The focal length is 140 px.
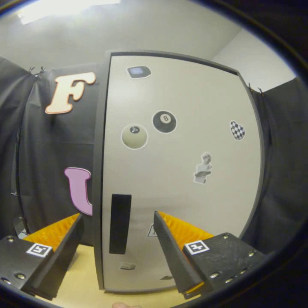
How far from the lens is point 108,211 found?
217mm

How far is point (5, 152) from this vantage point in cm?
39.8

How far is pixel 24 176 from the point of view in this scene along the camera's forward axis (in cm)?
46.4

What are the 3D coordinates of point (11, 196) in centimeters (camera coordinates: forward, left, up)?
(40.3, 70.5, -25.0)

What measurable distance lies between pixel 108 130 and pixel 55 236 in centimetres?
19.8

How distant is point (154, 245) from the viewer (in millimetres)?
230

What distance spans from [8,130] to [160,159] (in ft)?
2.516

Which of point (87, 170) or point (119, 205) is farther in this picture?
point (87, 170)

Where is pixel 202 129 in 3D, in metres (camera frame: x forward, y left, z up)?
(0.262, -0.097, 0.055)

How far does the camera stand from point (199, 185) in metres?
0.252

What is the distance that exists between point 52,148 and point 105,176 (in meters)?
0.521

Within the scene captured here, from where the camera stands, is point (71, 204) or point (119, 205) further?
point (71, 204)

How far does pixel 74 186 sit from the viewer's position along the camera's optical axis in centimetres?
54.6

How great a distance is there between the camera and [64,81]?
1.993 ft

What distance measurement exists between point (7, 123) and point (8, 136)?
8.0cm

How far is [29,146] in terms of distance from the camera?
493 mm

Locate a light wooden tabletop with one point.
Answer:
[83,282]

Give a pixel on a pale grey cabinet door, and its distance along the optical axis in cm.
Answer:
[180, 170], 24.6 cm

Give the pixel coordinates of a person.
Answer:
[123, 305]
